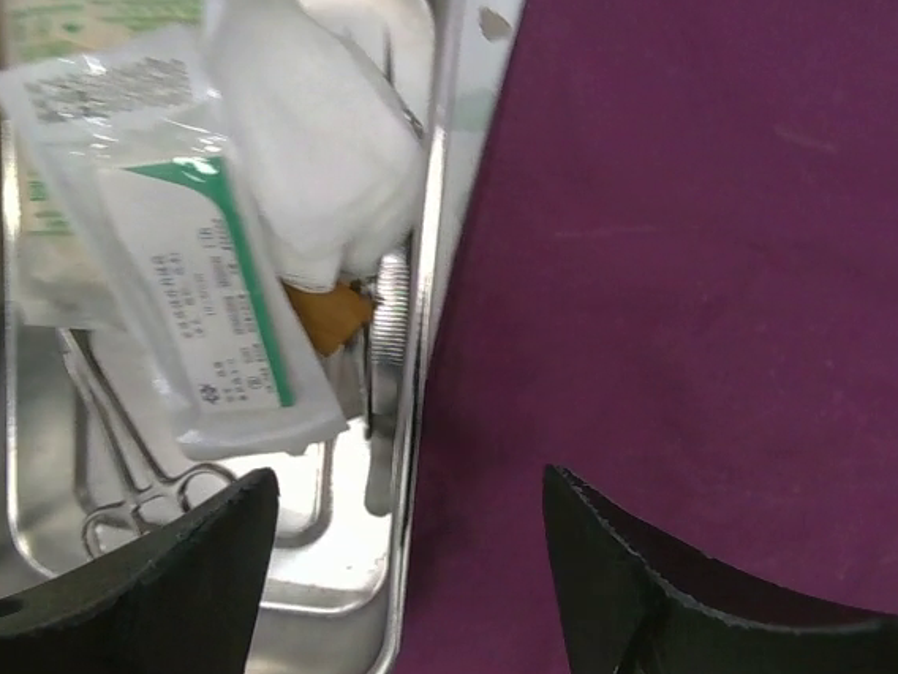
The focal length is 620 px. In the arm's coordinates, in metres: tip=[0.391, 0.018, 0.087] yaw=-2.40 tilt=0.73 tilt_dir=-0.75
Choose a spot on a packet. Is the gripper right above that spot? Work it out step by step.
Packet: pixel (120, 130)
Going straight down, the gripper lands at: (431, 421)
Gap right in the picture ≈ -0.078 m
Gap up in the picture ≈ 0.085 m
Picture right, in the arm's axes = (cos(yaw), sin(yaw)) = (cos(-2.40), sin(-2.40)) = (-0.737, -0.675)
Picture up, in the arm's axes = (-sin(yaw), cos(yaw)) = (0.675, -0.737)
Move = gap right × picture right + gap up × picture up = -0.078 × (-0.737, -0.675) + 0.085 × (0.675, -0.737) = (0.115, -0.010) m
Target = tip + move = (0.391, 0.018) + (0.115, -0.010) = (0.506, 0.008) m
Length of the move = √(0.115² + (-0.010)²) = 0.115 m
Lined up (within 0.02 m)? 0.115 ≥ 0.02, so no
